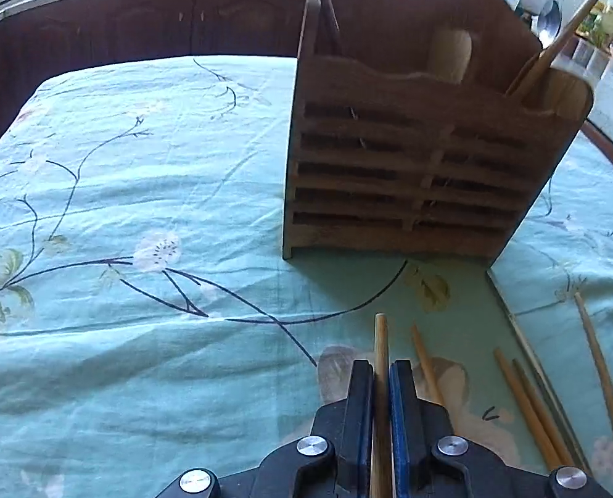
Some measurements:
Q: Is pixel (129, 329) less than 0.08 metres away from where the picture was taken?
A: no
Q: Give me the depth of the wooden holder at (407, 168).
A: 0.179 metres
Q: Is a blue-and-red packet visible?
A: no
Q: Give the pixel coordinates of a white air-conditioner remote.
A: no white air-conditioner remote visible
